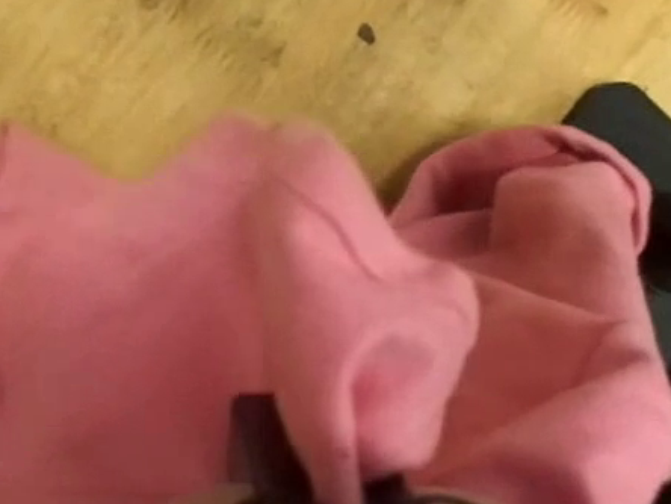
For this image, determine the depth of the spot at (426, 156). approximately 36.3 centimetres
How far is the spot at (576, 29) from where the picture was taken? approximately 37.7 centimetres
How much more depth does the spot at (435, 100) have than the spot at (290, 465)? approximately 21.9 centimetres
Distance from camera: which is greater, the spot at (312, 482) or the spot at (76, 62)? the spot at (76, 62)
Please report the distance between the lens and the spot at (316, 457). approximately 13.6 centimetres
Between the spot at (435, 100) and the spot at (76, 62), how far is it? approximately 11.4 centimetres
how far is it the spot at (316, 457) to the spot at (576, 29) approximately 26.9 centimetres
